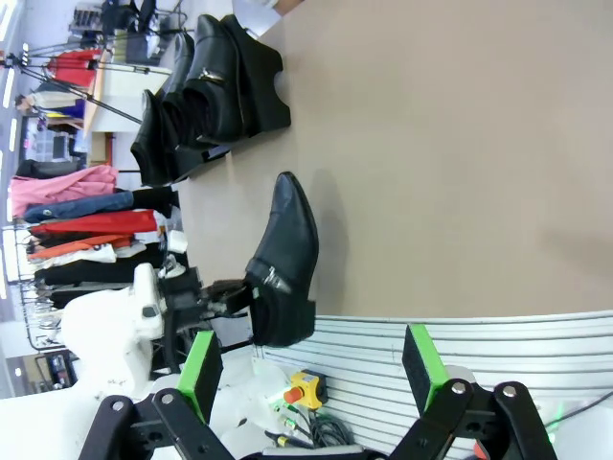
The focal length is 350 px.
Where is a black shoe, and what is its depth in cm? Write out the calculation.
Pixel: (282, 265)
Opposite edges: (277, 346), (287, 173)
Apparent size = √((287 − 277)² + (346 − 173)²) = 173 px
Actual size ≈ 26.6 cm
Distance from the camera = focal length × actual size ÷ apparent size = 350 × 26.6 ÷ 173 = 53.8 cm
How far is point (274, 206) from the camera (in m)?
0.54
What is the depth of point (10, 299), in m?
3.79
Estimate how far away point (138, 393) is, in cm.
46.7
